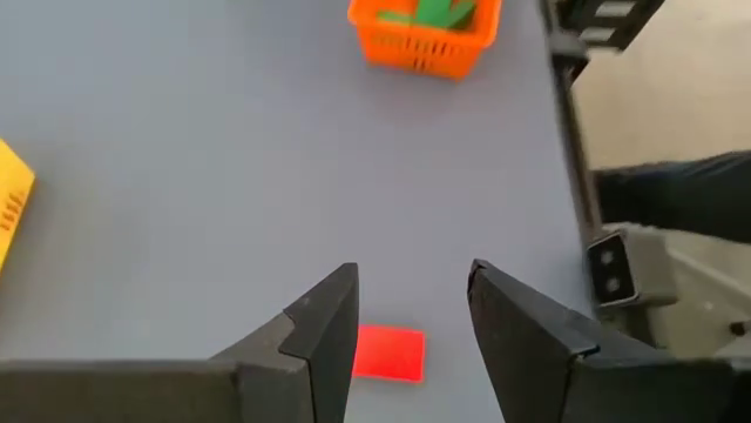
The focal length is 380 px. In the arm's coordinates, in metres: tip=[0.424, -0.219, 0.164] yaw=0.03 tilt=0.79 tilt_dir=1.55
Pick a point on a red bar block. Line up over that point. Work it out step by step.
Red bar block: pixel (390, 351)
Going straight down, the gripper lands at: (383, 344)
Gap right in the image ≈ 0.004 m
Gap up in the image ≈ -0.005 m
Image right, in the arm's axes = (cos(yaw), sin(yaw)) = (cos(0.03), sin(0.03)) = (1.000, 0.030)
Image up, in the arm's axes = (-sin(yaw), cos(yaw)) = (-0.030, 1.000)
Move = gap right × image right + gap up × image up = 0.004 × (1.000, 0.030) + (-0.005) × (-0.030, 1.000) = (0.004, -0.005) m
New position = tip + move = (0.424, -0.219) + (0.004, -0.005) = (0.428, -0.224) m
Length of the move = √(0.004² + (-0.005)²) = 0.006 m
Lined up already (within 0.02 m)? 0.006 < 0.02, so yes
